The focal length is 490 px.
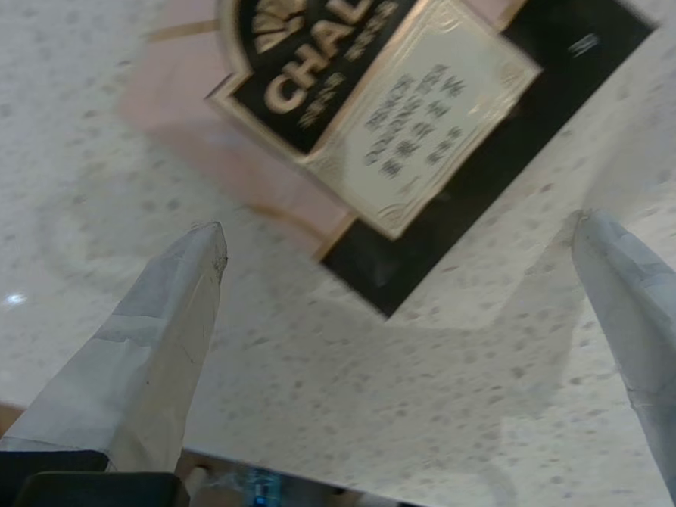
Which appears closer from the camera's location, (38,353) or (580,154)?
(580,154)

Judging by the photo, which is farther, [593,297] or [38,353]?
[38,353]

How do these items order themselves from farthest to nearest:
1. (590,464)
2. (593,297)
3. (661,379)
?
(590,464), (593,297), (661,379)

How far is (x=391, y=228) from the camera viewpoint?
0.439 ft

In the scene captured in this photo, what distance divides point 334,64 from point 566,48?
5.4 centimetres

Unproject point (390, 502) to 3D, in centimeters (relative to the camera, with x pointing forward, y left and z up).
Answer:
(17.4, -1.9, -9.0)

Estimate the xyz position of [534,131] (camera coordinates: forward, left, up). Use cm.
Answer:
(12.2, -4.9, 3.0)

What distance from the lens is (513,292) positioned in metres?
0.140

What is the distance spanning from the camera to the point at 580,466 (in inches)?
6.18

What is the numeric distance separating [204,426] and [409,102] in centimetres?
12.9

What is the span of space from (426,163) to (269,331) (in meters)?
0.072

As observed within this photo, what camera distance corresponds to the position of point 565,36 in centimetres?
11.3

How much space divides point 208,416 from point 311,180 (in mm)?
95

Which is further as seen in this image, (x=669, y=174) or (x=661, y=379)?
(x=669, y=174)

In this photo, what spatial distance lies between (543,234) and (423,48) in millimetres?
59

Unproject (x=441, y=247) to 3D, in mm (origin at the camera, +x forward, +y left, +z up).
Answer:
(135, -28, 2)

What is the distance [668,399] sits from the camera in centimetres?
9.0

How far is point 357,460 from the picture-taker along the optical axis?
17.0 centimetres

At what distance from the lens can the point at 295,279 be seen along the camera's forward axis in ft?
0.490

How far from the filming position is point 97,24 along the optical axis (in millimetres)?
132

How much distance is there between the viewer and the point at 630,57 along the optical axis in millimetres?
116

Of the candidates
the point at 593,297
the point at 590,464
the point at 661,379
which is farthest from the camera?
the point at 590,464

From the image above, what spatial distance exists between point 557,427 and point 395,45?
125 mm
